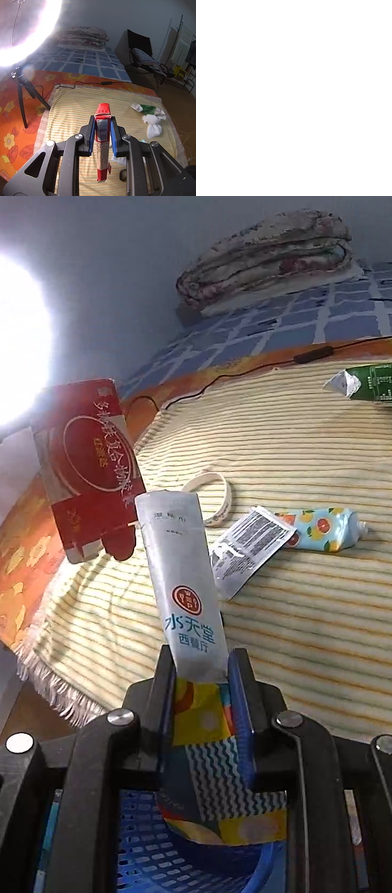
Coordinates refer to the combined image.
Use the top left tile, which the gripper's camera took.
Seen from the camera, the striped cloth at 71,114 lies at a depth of 33.1 centimetres.
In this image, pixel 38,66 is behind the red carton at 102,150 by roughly 49.6 centimetres.
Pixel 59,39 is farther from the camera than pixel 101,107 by 83.0 centimetres.
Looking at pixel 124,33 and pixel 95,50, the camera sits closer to pixel 95,50.
